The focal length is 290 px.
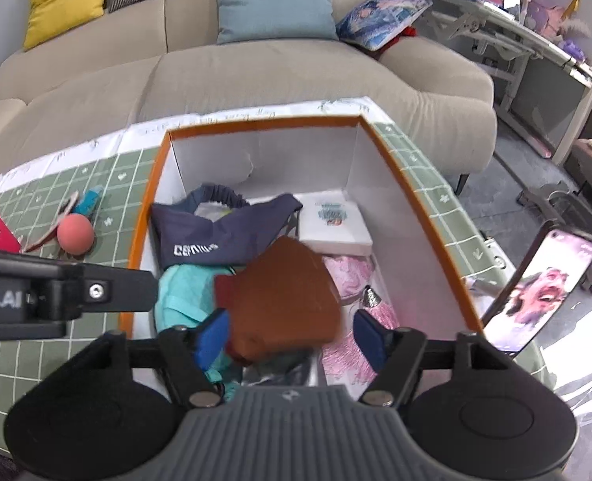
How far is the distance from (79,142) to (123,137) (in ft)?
0.46

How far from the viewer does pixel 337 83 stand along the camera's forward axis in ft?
2.12

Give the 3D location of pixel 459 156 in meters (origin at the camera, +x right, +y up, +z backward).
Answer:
(0.507, 0.261, -0.788)

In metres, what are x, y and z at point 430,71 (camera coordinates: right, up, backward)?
(0.401, 0.505, -0.712)

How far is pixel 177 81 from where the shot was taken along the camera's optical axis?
0.64m

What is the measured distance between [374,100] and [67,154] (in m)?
0.71

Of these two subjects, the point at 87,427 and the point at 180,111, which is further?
the point at 180,111

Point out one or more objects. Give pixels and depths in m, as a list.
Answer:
- white packet (332,223): 0.298 m
- navy cap (218,235): 0.253 m
- pink ball (75,233): 0.286 m
- orange box (413,221): 0.226 m
- teal cloth (183,294): 0.203 m
- pink cloth (348,274): 0.273 m

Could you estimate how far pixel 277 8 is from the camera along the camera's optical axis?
2.700 feet

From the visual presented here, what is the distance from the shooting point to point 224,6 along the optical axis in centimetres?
80.5

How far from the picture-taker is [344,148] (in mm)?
334

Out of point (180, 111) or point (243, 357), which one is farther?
point (180, 111)

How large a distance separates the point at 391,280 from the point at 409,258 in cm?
4.4

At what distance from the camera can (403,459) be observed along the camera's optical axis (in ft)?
0.12

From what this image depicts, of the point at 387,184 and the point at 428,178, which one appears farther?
the point at 428,178

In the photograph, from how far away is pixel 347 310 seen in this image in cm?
27.8

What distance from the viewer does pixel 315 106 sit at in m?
0.56

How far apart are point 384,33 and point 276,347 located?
3.408 ft
